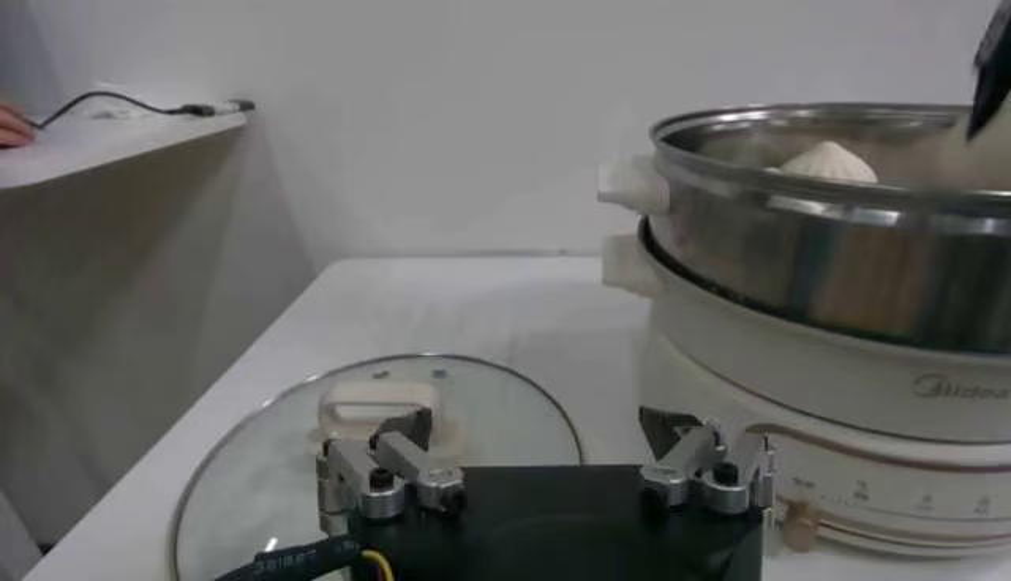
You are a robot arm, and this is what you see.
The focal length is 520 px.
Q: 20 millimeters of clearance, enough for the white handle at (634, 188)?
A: no
